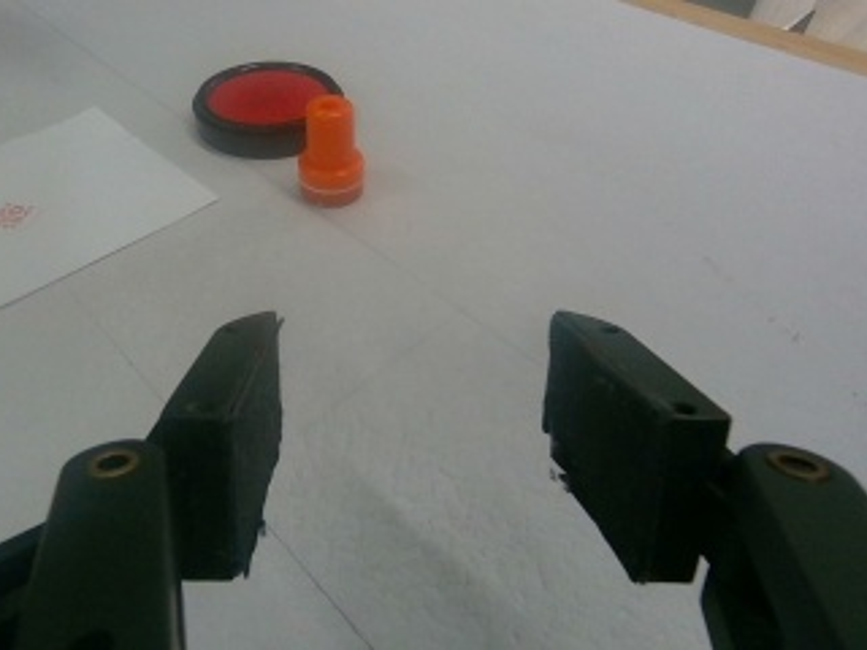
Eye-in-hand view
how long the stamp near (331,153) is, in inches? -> approximately 1.6 inches
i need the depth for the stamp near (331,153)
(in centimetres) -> approximately 22.0 centimetres
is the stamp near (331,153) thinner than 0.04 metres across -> yes
